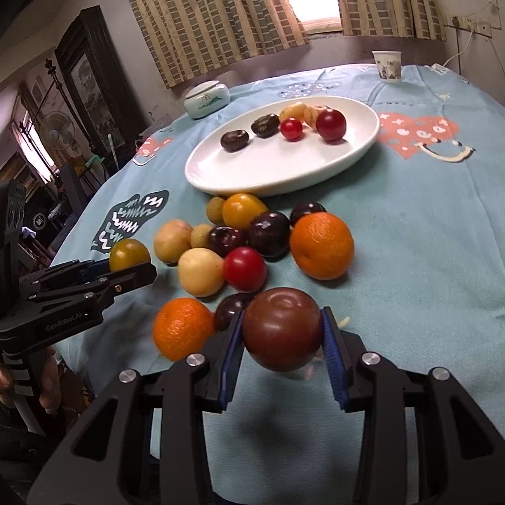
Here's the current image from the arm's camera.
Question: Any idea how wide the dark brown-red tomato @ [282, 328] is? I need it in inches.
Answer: approx. 1.4 inches

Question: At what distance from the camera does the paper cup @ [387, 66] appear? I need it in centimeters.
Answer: approx. 38.4 centimeters

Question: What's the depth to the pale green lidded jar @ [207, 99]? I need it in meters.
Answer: approx. 0.521 meters

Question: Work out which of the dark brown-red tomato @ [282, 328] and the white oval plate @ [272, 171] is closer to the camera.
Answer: the dark brown-red tomato

